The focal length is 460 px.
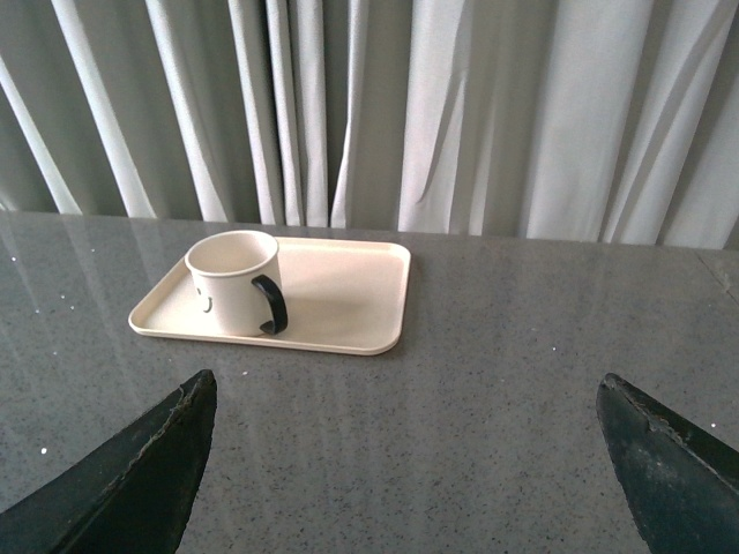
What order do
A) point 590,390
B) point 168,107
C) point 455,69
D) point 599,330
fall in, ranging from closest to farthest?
point 590,390 < point 599,330 < point 455,69 < point 168,107

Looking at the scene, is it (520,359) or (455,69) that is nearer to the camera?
(520,359)

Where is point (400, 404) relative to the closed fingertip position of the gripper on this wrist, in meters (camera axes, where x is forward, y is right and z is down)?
(0.316, 0.020, 0.088)

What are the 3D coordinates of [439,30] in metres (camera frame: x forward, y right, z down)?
(0.518, 0.079, -0.286)

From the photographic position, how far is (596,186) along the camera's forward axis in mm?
605

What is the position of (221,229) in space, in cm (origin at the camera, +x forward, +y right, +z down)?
(74.4, -24.1, -8.6)

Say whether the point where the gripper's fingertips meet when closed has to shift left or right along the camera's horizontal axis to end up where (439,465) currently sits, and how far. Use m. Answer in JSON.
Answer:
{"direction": "right", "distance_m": 0.047}

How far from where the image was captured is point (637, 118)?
0.55m

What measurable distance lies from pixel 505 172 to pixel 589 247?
0.17 metres

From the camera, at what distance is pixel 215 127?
0.69 metres

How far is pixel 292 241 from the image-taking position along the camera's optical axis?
26.55 inches

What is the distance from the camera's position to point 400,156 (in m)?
0.67

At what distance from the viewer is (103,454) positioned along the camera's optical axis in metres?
0.07

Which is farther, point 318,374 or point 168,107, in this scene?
point 168,107

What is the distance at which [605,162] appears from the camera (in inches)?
22.92

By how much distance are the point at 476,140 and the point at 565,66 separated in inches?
5.19

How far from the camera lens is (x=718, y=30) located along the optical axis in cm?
47.4

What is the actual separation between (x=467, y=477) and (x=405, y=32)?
1.670 feet

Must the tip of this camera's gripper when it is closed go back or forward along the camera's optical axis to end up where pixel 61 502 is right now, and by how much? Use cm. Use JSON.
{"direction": "back", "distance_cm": 3.9}

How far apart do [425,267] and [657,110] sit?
33.1cm

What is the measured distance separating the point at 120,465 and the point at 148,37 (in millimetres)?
729

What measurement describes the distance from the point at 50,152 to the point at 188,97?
0.28 m

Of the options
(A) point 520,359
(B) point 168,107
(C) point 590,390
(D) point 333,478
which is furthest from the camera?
(B) point 168,107

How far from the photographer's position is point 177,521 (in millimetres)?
83

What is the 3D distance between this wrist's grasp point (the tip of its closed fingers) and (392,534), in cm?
26.3

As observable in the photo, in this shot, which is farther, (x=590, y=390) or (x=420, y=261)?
(x=420, y=261)

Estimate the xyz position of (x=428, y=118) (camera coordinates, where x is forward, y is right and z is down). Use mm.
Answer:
(582, 75, -208)
